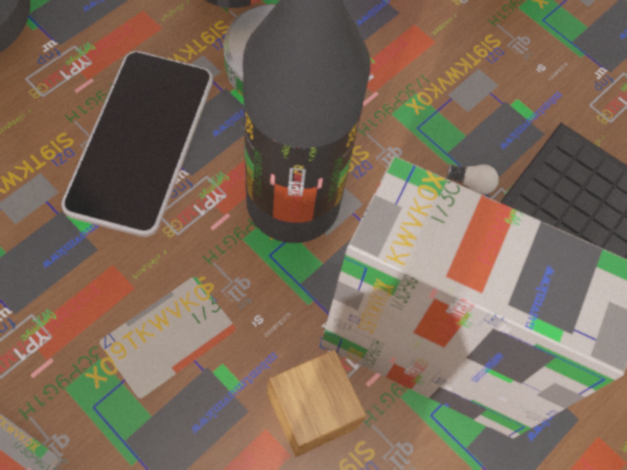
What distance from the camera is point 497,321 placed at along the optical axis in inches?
16.48

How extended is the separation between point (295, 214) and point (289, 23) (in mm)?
185

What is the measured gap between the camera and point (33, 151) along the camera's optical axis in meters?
0.647

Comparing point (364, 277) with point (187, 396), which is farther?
point (187, 396)

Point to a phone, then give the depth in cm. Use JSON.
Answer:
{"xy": [138, 144], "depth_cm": 64.7}

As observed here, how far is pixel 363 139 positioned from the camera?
67.2 centimetres

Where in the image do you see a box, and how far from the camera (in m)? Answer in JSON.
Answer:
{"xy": [477, 303], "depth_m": 0.415}

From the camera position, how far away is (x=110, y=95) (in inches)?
26.11

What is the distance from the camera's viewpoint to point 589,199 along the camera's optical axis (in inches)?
25.34

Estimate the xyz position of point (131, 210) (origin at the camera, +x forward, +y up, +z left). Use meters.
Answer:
(0.623, 0.019, 0.141)

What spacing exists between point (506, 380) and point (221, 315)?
0.724 feet

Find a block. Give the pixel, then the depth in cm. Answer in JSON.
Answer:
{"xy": [314, 402], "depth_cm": 53.2}

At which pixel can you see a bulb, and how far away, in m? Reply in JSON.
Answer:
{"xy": [474, 177], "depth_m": 0.641}

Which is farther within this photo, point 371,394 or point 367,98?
point 367,98

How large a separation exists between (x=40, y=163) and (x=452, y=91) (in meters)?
0.349

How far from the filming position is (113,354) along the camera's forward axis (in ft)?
1.917

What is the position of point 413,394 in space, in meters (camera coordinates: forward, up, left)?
(0.588, -0.116, -0.073)

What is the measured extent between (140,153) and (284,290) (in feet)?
0.529

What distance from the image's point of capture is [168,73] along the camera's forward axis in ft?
2.215

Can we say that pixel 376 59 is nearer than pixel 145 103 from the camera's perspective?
No

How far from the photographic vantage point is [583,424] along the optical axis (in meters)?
0.588
